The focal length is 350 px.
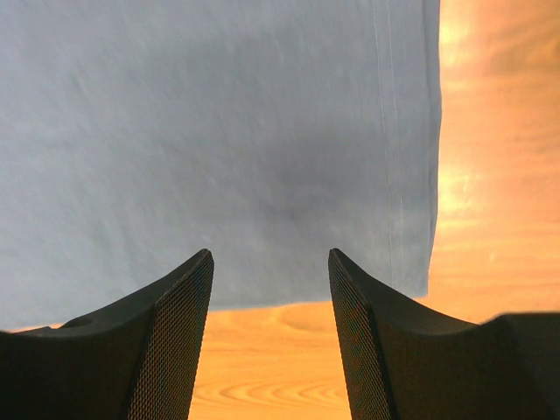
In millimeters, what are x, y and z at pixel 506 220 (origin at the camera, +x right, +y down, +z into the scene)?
(121, 5, 185)

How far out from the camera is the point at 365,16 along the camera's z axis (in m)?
0.155

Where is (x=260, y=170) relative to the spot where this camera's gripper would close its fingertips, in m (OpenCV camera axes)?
(-0.006, -0.042, 0.039)

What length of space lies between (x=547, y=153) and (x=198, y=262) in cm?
17.5

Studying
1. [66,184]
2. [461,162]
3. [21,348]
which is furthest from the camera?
[66,184]

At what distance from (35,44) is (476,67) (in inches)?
8.59

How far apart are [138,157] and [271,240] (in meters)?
0.089

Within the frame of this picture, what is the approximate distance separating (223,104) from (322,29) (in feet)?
0.196

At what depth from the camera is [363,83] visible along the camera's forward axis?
6.54 inches

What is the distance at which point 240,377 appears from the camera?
9.86 inches

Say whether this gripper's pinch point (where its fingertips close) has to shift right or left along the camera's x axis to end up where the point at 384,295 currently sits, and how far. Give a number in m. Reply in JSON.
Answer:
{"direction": "right", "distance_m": 0.033}

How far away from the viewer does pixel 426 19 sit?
0.504ft

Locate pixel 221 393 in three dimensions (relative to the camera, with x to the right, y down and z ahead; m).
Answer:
(-0.045, 0.136, 0.259)

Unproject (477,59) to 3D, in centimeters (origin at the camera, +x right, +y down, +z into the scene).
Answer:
(9.0, -7.0, 15.8)

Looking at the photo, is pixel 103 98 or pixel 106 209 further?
pixel 106 209

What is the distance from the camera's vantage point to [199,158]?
0.622 feet

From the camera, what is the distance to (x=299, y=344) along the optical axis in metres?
0.232

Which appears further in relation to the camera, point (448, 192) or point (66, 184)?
point (66, 184)

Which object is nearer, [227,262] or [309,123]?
[309,123]

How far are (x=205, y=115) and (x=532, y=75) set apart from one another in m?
0.158

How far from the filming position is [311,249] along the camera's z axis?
0.667 feet

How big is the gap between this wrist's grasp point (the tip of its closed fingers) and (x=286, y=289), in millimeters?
73

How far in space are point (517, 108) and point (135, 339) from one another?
0.187m

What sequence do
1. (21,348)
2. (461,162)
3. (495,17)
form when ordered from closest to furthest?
1. (21,348)
2. (495,17)
3. (461,162)

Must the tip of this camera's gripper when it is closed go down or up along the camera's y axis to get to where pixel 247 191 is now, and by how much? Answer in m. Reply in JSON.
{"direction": "up", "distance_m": 0.031}

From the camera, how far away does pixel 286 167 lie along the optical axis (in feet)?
0.610

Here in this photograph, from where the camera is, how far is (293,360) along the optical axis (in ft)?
0.783
